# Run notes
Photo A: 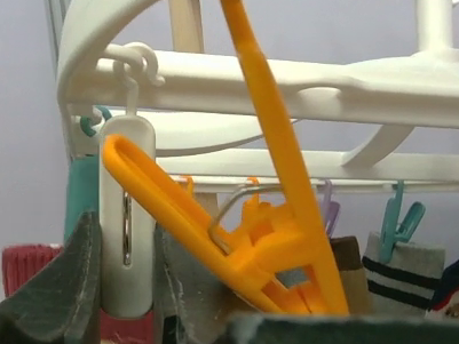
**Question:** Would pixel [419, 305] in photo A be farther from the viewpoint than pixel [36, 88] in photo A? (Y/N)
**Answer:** N

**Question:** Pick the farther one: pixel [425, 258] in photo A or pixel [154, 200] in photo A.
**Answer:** pixel [425, 258] in photo A

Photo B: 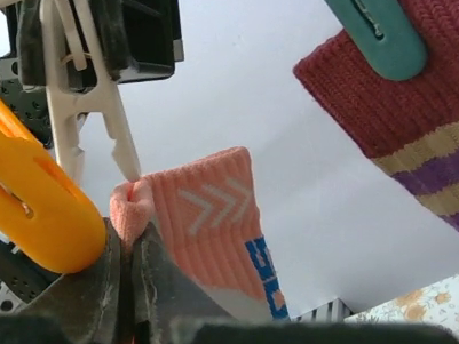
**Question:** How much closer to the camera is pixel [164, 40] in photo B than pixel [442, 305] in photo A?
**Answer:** 16.8 cm

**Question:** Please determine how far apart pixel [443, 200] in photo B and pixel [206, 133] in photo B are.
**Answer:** 59.4 cm

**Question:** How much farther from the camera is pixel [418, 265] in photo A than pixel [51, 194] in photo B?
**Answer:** 27.3 cm

